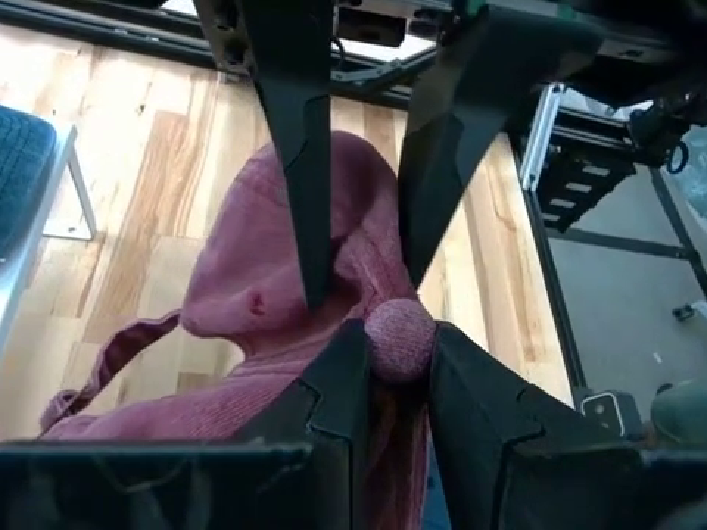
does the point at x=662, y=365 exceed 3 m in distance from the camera No
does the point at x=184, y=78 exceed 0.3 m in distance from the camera Yes
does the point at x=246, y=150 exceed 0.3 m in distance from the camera Yes
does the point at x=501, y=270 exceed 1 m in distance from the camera No
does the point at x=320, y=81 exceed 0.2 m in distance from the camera No
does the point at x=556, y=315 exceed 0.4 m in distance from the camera Yes
